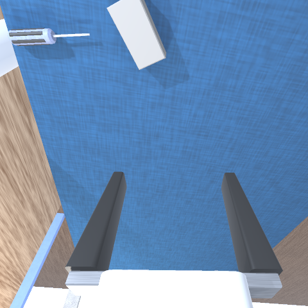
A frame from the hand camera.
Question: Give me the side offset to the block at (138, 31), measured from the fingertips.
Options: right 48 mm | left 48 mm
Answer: left 48 mm

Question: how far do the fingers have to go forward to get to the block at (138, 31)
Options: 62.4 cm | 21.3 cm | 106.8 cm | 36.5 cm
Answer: 21.3 cm

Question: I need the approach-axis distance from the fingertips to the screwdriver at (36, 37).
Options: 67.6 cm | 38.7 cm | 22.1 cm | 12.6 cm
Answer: 22.1 cm

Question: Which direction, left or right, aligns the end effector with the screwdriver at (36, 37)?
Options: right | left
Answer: left

